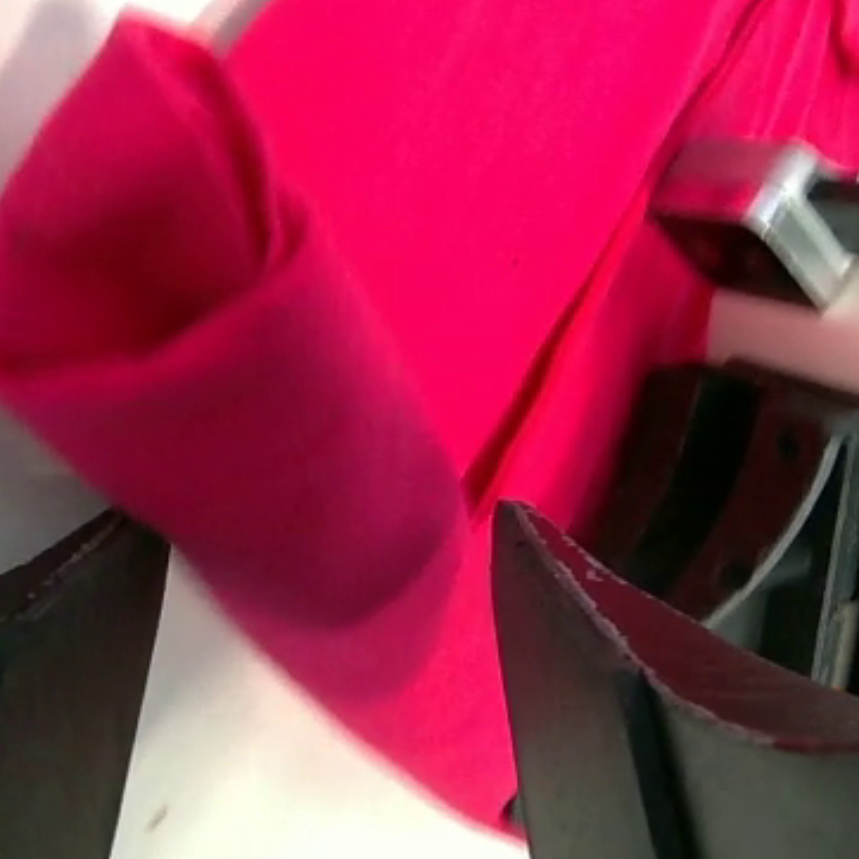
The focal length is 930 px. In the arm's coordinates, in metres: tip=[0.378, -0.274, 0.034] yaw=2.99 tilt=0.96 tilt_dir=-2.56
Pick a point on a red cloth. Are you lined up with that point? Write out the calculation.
Red cloth: pixel (278, 371)
Going straight down, the gripper lands at: (325, 517)
Error right in the image ≈ -0.017 m
Error up in the image ≈ 0.030 m
Image right, in the arm's axes = (cos(yaw), sin(yaw)) = (cos(2.99), sin(2.99)) = (-0.989, 0.151)
Image up, in the arm's axes = (-sin(yaw), cos(yaw)) = (-0.151, -0.989)
Move = error right × image right + error up × image up = -0.017 × (-0.989, 0.151) + 0.030 × (-0.151, -0.989) = (0.012, -0.032) m
New position = tip + move = (0.378, -0.274) + (0.012, -0.032) = (0.390, -0.306) m
Length of the move = √(0.012² + (-0.032)²) = 0.034 m
Lined up (within 0.02 m)? 0.034 ≥ 0.02, so no
